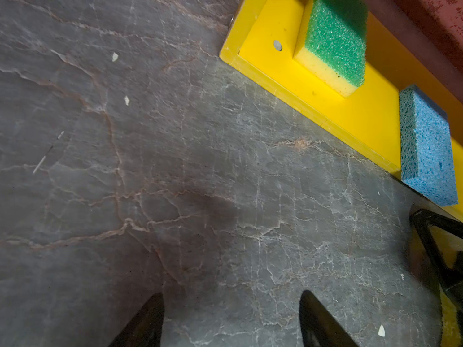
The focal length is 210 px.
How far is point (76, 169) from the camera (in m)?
0.12
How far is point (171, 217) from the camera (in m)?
0.13
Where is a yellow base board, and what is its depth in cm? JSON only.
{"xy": [361, 118], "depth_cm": 21.9}
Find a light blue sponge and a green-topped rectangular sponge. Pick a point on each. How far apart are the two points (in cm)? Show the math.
Light blue sponge: at (427, 152), depth: about 22.9 cm
Green-topped rectangular sponge: at (330, 50), depth: about 18.3 cm
Difference in the image plane: about 14.9 cm
Depth difference = 22.9 - 18.3 = 4.6 cm
Distance = sqrt(difference in the image plane^2 + depth difference^2) = sqrt(14.9^2 + 4.6^2) = 15.6 cm
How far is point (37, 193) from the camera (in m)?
0.11
